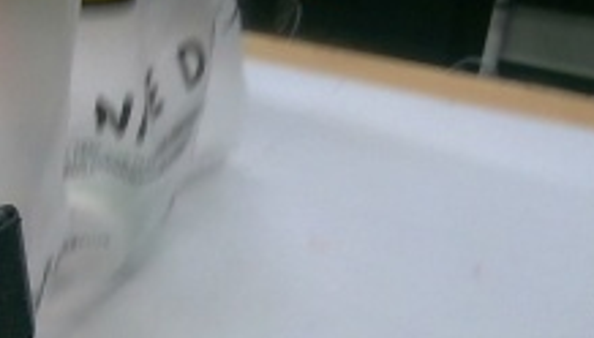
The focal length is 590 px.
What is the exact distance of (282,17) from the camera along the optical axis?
2.059m

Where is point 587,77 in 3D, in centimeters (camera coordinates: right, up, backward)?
(77.2, 24.1, -163.2)

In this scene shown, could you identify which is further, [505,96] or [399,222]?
[505,96]

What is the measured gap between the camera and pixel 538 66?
1663 mm

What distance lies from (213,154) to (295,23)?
1.809 m

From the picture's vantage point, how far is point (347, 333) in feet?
0.761

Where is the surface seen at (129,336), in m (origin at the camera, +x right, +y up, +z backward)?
(-0.066, -0.066, -0.228)

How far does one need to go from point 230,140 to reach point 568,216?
18.6 centimetres

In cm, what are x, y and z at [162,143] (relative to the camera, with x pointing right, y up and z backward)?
(-5.0, 0.9, -22.0)

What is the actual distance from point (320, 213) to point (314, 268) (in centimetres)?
4.0

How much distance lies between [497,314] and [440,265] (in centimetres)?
3.4

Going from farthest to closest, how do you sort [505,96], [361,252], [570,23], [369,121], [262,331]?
[570,23] > [505,96] > [369,121] > [361,252] > [262,331]

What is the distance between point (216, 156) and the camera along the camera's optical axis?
33.9 cm

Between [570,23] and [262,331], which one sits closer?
[262,331]

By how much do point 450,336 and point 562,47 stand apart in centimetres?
156.6

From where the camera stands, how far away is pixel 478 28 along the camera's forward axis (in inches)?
67.42

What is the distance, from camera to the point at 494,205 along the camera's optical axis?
30.2cm

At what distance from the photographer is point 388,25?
1.943 m

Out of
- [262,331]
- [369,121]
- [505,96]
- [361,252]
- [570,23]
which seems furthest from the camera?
[570,23]

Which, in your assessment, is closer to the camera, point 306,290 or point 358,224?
point 306,290

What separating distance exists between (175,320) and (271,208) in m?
0.085

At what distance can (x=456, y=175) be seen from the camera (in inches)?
12.77

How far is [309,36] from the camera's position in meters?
2.136
